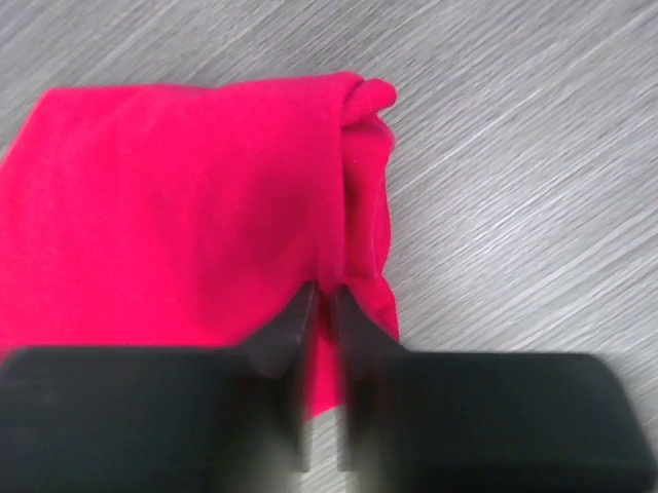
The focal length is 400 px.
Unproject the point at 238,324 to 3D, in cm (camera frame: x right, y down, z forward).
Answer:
(-4.1, 3.5, 17.9)

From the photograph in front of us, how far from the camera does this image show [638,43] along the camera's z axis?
0.561 feet

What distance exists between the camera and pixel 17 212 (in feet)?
0.612

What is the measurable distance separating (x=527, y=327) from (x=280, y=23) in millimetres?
178

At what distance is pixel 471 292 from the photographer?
186 mm

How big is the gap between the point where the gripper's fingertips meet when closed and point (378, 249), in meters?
0.040

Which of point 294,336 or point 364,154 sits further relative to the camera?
point 364,154

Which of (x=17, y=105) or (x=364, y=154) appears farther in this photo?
(x=17, y=105)

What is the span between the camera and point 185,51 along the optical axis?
181 mm

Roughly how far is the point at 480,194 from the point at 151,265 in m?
0.152

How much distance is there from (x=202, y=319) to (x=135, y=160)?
0.075 metres

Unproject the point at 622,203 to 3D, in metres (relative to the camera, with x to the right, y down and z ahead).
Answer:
(0.131, -0.019, 0.178)

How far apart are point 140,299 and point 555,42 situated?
8.55 inches

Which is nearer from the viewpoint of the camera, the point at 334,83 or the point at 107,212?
the point at 334,83

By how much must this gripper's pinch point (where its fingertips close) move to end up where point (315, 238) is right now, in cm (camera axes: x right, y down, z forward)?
(-0.3, -2.1, 1.4)

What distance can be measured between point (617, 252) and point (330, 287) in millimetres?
132

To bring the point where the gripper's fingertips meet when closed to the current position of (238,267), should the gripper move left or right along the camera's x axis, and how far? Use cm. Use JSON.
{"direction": "left", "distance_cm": 3.7}

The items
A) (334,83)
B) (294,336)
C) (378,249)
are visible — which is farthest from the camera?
(378,249)

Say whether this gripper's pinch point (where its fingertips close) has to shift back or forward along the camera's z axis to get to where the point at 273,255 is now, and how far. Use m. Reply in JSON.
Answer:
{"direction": "forward", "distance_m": 0.021}

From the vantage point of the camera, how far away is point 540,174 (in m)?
0.179

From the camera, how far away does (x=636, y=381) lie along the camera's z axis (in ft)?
0.609

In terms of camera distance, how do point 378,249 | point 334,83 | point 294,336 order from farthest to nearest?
1. point 378,249
2. point 334,83
3. point 294,336

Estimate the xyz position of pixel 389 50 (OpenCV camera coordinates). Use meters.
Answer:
(0.026, -0.086, 0.176)

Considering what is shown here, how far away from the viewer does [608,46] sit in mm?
172

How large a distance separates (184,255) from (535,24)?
0.600ft

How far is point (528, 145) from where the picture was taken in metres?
0.178

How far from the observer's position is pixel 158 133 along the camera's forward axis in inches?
6.65
